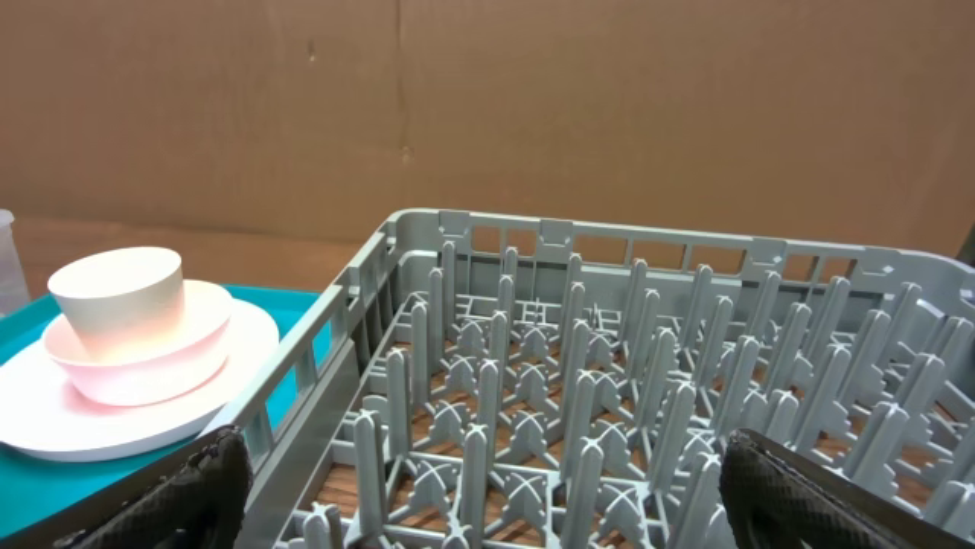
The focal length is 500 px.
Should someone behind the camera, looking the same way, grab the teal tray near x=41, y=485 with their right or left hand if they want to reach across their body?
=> Right
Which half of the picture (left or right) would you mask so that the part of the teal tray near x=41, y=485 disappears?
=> Left
